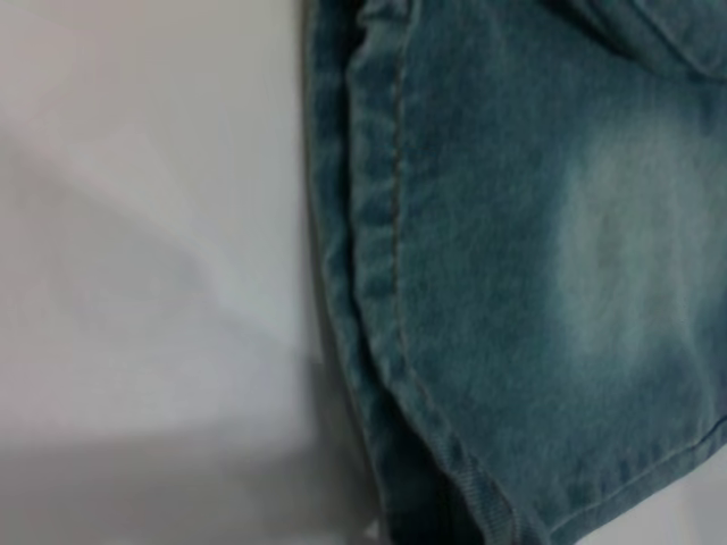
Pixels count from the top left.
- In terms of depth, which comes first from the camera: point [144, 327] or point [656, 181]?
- point [144, 327]
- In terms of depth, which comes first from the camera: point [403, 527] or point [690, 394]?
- point [403, 527]
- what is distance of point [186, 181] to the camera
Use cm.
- 14.1 cm
